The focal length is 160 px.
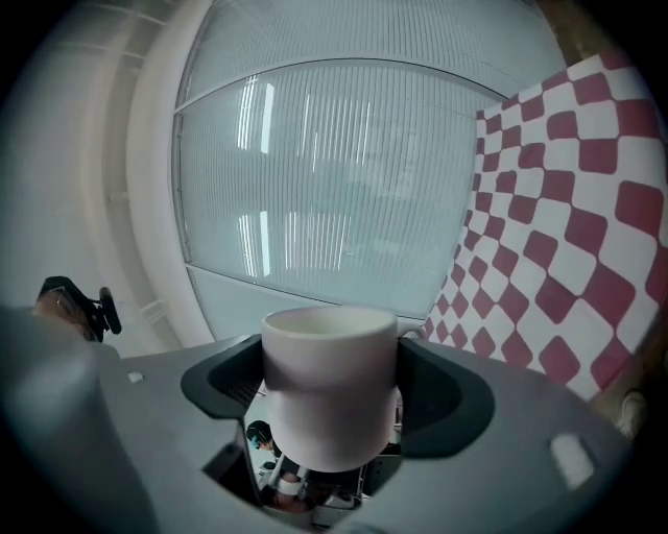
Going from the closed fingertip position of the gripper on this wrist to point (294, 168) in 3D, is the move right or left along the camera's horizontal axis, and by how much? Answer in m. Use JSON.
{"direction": "left", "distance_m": 0.134}

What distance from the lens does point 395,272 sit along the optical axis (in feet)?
2.107

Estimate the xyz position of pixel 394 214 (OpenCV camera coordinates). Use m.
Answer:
(0.238, -0.187, 0.554)

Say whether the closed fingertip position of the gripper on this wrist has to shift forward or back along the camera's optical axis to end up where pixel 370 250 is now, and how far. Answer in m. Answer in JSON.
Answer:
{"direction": "forward", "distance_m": 0.527}

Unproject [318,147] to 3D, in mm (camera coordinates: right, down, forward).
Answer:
(-43, -437, 513)

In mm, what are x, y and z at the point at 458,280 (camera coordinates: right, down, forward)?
(461, 57, 477)

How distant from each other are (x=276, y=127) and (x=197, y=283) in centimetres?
116.9

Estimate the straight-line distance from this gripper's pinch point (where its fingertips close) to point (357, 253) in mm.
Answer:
566

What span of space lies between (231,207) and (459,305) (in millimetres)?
1068

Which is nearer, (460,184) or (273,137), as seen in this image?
(460,184)

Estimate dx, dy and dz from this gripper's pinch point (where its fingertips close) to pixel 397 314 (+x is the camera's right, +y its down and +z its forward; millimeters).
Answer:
(331, 192, 609)

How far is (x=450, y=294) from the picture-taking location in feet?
1.679

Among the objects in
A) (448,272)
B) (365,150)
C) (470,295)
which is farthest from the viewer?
(448,272)

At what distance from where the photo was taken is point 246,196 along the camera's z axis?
65.9 cm

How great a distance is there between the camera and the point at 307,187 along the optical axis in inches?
23.11

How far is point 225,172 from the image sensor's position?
2.067 feet

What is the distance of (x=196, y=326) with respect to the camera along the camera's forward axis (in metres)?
1.300

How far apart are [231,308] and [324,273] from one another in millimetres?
768

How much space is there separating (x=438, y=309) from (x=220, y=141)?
1.268 metres

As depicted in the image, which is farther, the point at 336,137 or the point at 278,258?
the point at 278,258

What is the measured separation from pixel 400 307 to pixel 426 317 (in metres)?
0.139

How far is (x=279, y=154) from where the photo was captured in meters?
0.552

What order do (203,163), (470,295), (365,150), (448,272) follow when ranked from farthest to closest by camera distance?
(203,163) > (448,272) > (365,150) > (470,295)

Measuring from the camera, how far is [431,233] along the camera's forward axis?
1.777 feet

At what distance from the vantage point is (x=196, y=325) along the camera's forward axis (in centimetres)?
128.6

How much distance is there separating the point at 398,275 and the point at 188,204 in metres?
1.265

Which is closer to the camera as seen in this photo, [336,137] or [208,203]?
[336,137]
